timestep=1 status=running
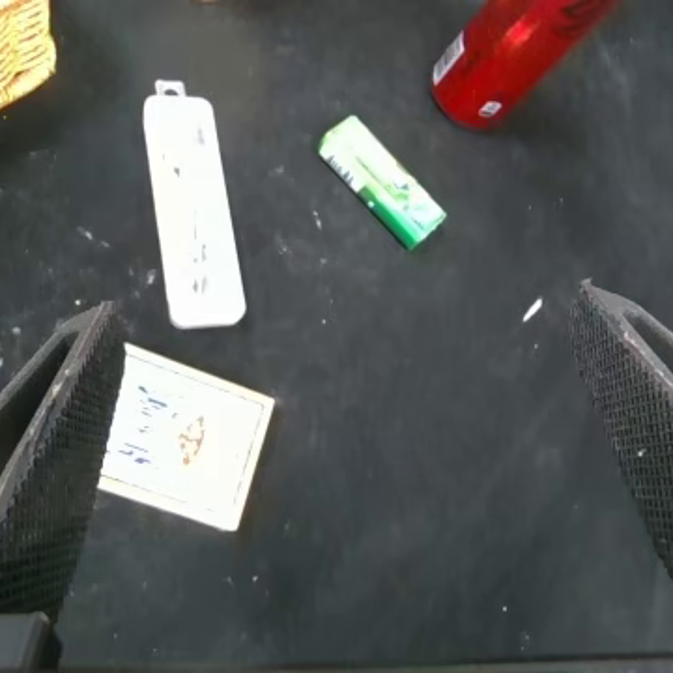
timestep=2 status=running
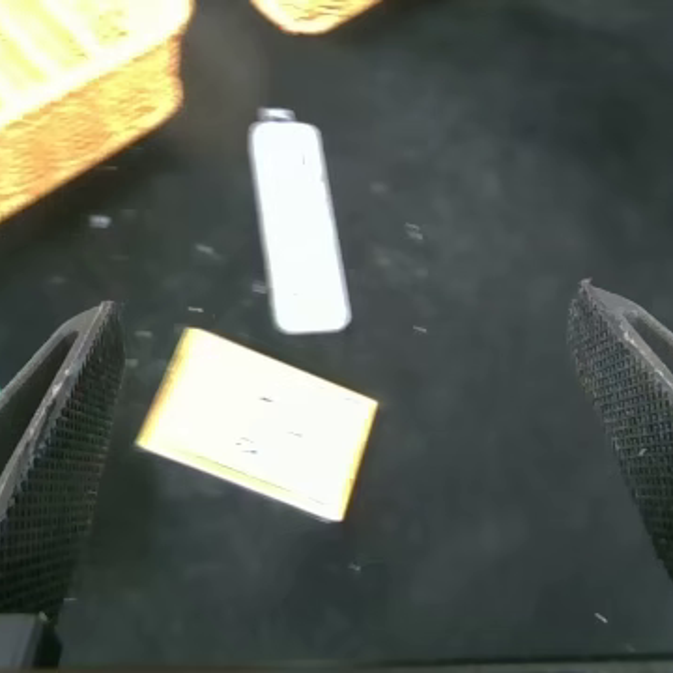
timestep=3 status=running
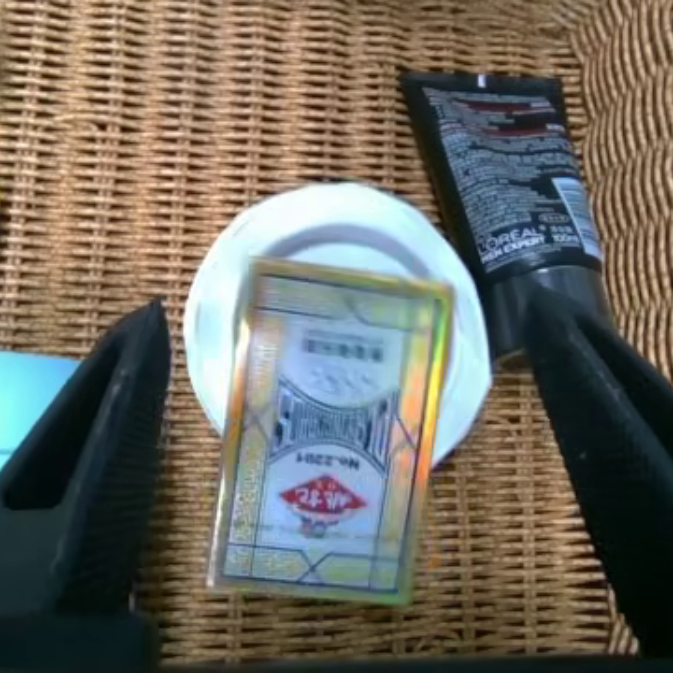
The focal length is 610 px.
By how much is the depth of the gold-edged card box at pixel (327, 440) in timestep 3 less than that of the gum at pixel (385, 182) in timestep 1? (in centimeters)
16.8 centimeters.
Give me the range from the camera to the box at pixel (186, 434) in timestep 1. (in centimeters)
About 26.2 centimeters.
